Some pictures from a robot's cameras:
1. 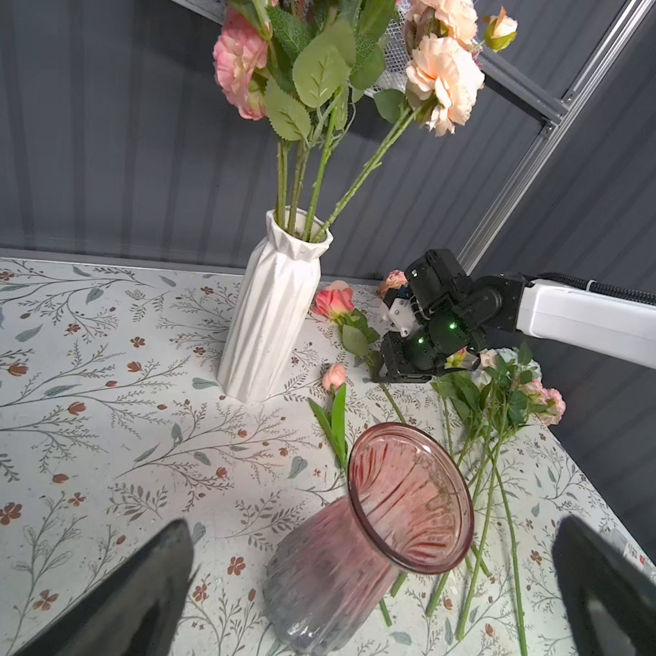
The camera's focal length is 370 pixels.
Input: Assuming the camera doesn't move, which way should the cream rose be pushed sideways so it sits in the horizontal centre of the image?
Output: left
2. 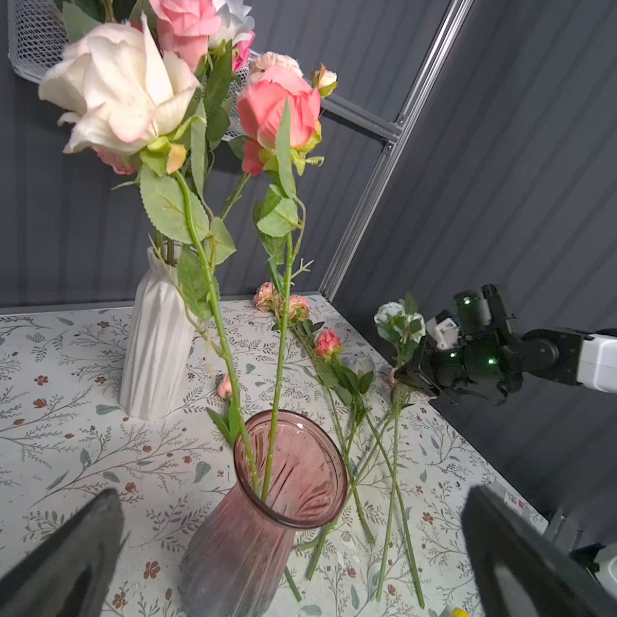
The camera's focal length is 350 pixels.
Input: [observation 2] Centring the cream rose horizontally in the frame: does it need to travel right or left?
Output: right
